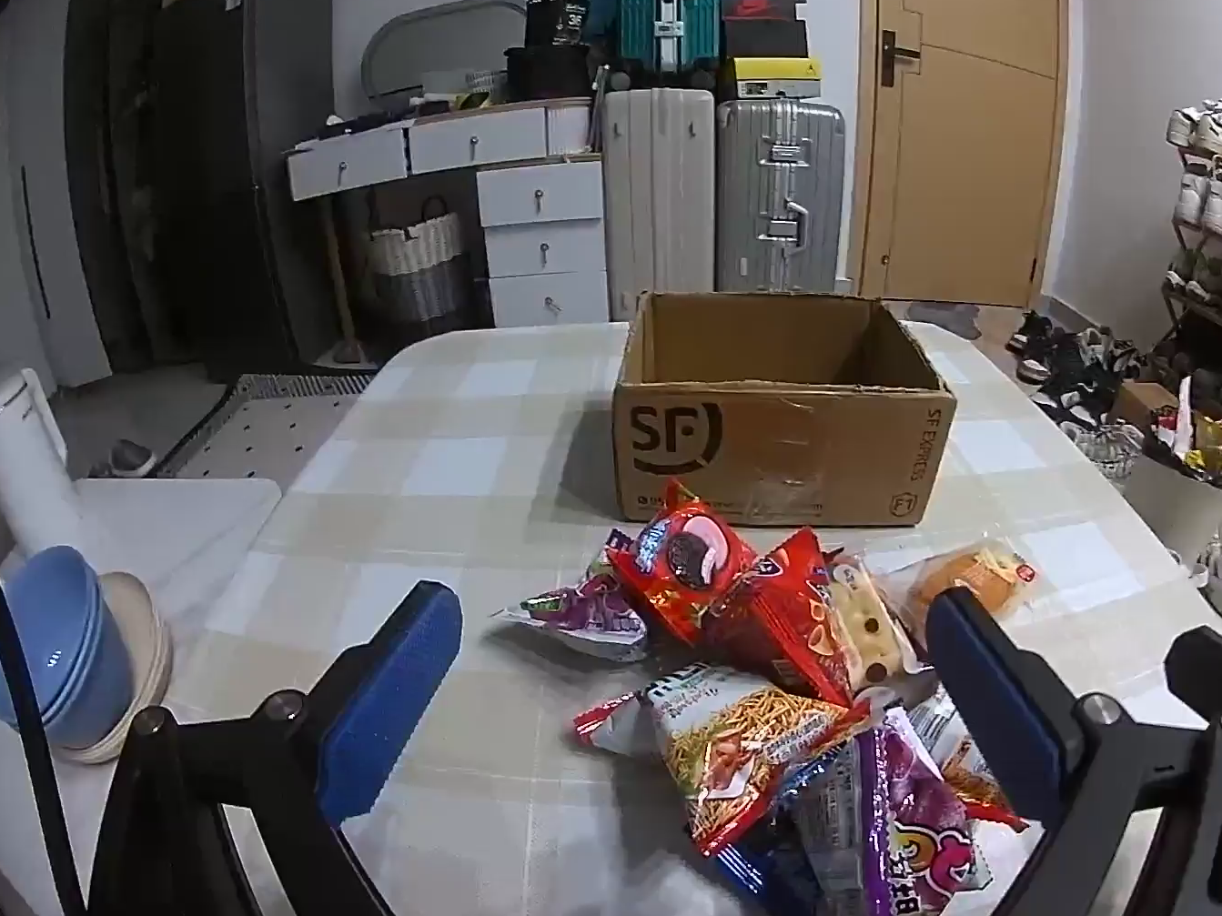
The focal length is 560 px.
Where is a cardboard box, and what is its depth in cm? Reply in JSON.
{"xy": [782, 438], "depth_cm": 31.9}
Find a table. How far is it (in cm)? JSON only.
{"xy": [419, 475], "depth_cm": 40.7}
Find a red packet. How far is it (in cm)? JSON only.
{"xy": [687, 575], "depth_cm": 24.6}
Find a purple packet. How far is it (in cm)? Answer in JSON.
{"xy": [910, 839], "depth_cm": 14.2}
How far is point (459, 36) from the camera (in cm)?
140.2
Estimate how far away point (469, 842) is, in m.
0.179
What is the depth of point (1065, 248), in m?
2.036
